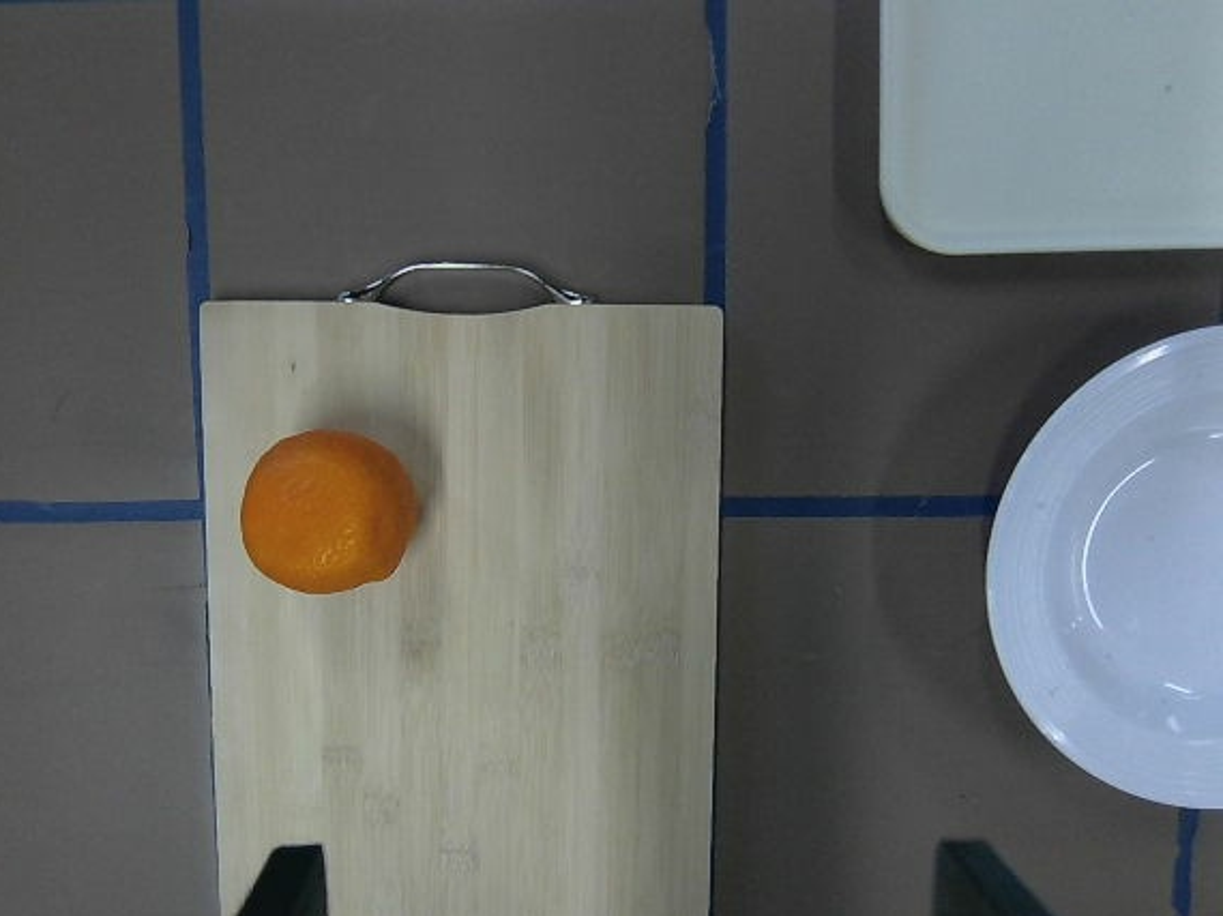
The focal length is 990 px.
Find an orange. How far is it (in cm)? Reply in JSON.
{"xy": [329, 505], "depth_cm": 38.2}
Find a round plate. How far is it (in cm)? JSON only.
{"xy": [1106, 545], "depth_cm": 44.1}
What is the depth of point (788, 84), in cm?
42.6
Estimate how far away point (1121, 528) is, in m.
0.443
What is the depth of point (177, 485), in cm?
45.8
